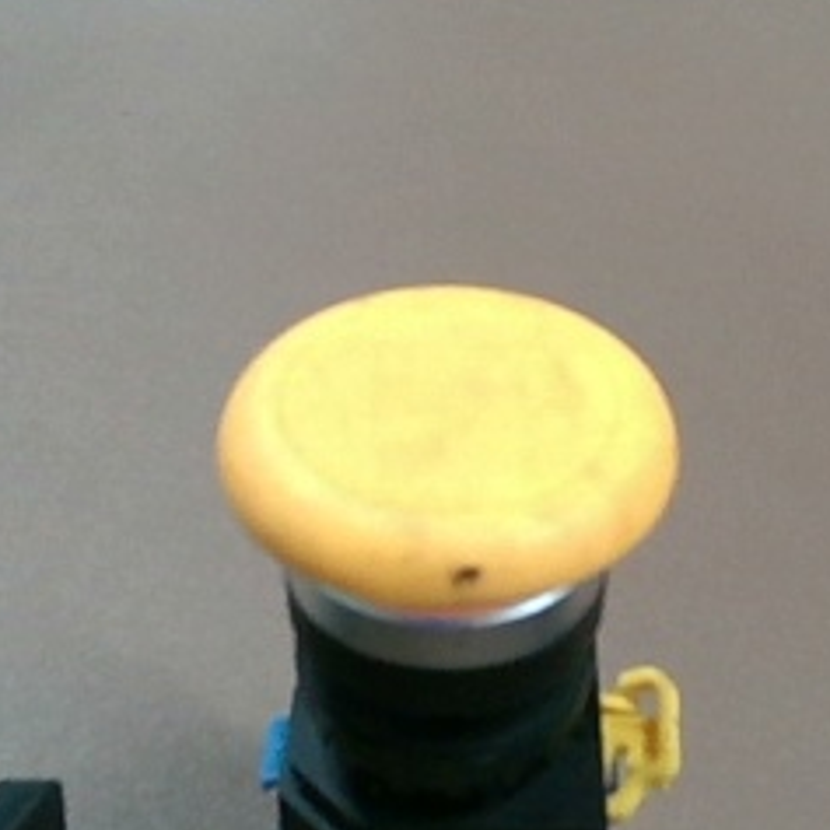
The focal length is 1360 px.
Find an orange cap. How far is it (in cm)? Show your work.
Position in the image: (429, 446)
Edges: (218, 451), (674, 451)
Apparent span = 674 - 218 = 456 px
True span: about 3.7 cm
Distance from the camera = focal length * true span / apparent span = 1360 * 3.7 / 456 = 11.0 cm
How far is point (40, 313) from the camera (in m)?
0.255
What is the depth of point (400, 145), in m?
0.315
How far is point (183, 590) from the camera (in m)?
0.200
